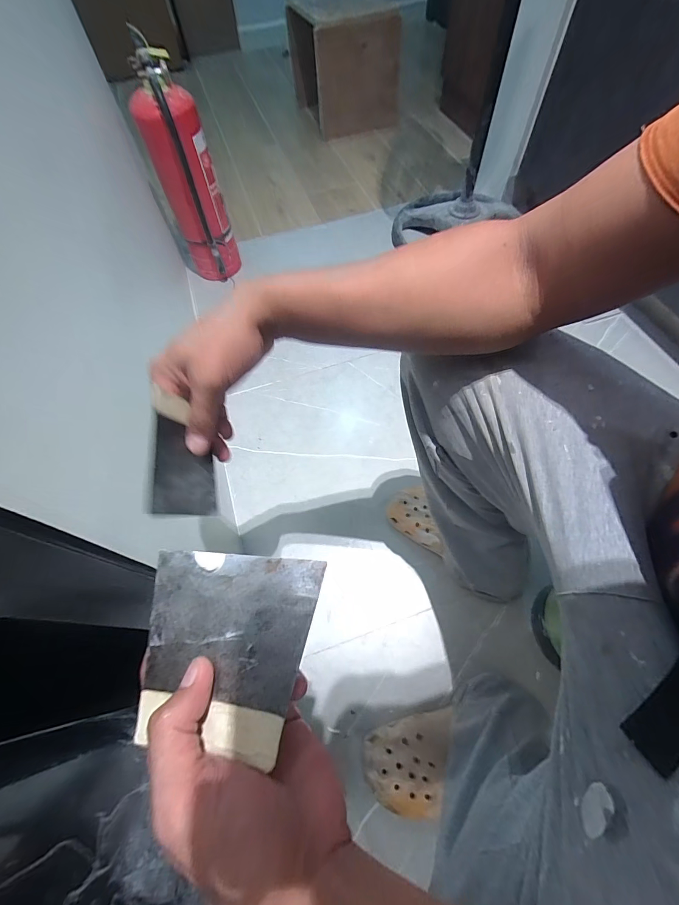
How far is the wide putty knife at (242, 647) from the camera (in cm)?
20.1
